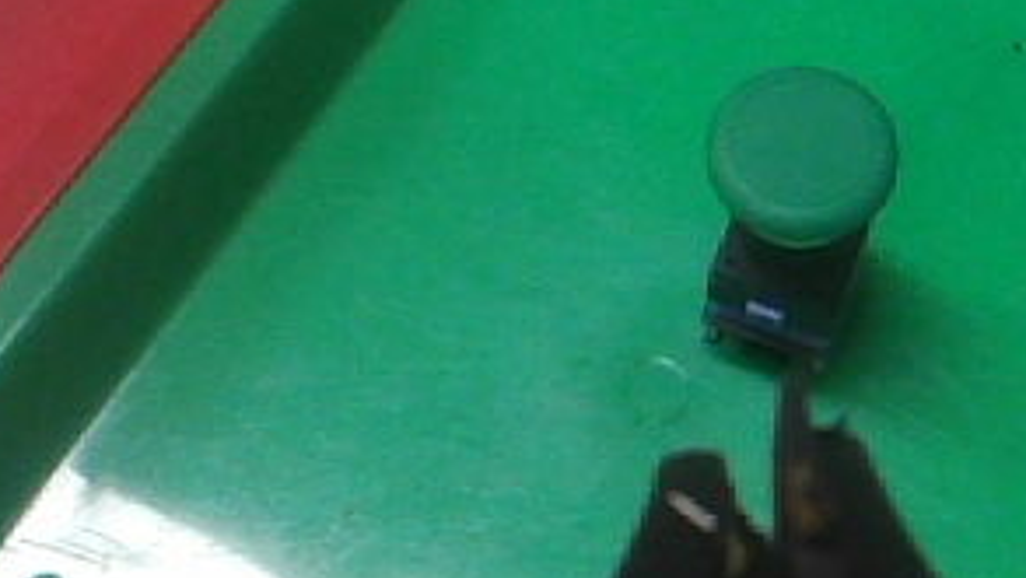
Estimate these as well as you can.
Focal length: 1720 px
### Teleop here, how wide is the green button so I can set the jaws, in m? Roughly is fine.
0.04

